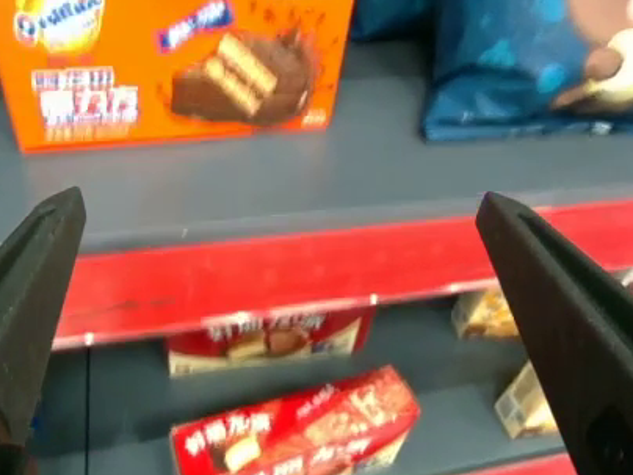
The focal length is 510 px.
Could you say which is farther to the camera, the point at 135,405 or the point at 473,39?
the point at 135,405

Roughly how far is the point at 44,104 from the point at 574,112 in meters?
0.301

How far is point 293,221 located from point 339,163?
5.7cm

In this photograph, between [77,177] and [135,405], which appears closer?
[77,177]

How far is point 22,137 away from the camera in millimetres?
245

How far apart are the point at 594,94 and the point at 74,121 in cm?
29.2

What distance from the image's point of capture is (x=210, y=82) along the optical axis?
0.881ft

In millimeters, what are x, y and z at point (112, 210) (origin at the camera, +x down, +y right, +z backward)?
(-13, -98, -236)

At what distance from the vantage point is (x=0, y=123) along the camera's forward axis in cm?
27.0

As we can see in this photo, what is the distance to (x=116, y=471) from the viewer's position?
0.531 m

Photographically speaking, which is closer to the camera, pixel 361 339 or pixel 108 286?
pixel 108 286

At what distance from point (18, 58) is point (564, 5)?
28.3cm

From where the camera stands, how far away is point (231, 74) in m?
0.271

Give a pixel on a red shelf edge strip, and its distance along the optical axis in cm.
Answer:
(378, 261), 26.9 cm

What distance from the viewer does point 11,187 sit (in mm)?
235

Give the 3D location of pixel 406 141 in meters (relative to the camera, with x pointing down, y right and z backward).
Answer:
(-0.058, 0.054, -0.320)

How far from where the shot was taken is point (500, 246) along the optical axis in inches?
4.68

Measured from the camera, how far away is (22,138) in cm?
24.6
